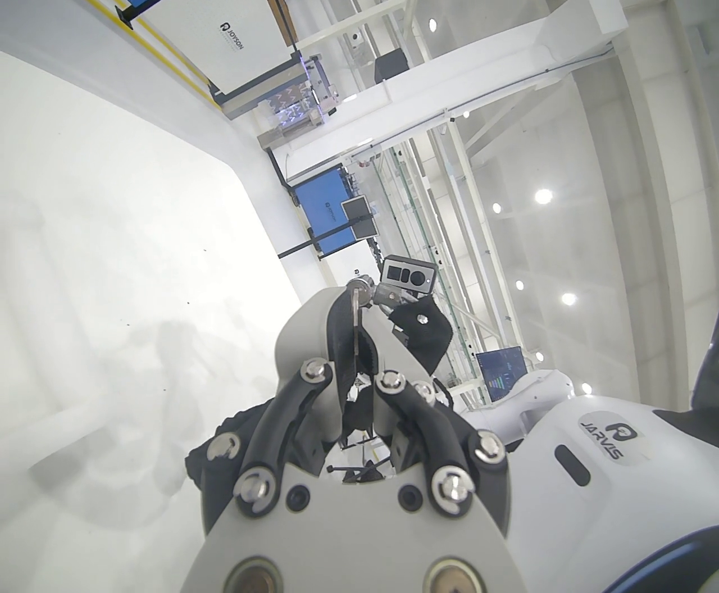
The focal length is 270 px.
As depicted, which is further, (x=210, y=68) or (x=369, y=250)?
(x=369, y=250)

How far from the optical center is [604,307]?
13.209ft

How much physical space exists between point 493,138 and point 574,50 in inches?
60.95

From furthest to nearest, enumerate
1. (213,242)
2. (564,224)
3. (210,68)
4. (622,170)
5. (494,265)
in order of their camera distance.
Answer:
(494,265) → (564,224) → (622,170) → (210,68) → (213,242)

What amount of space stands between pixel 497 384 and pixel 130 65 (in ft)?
16.848

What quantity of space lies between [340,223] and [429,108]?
2.018 m

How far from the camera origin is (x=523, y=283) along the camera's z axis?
5.019 m

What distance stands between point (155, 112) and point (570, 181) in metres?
4.972

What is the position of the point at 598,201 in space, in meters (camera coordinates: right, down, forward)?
(3.428, -1.476, 3.545)

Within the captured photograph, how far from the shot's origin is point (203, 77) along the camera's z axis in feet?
9.105

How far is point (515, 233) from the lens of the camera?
4737 millimetres

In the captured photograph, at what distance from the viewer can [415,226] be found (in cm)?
548.6

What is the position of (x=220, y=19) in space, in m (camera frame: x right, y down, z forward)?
(-1.091, -2.354, 2.005)

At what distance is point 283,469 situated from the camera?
6.7cm

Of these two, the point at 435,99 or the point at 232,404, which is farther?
the point at 435,99

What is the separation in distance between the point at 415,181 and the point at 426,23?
2454 mm

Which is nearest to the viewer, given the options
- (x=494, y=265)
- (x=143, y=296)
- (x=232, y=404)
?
(x=143, y=296)

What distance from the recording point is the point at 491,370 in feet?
13.136

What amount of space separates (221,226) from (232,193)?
0.169 meters

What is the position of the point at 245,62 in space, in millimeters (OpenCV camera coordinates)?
(-1065, -2423, 2508)

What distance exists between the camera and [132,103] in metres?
1.561

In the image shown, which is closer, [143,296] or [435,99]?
[143,296]

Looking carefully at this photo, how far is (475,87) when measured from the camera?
3.427m
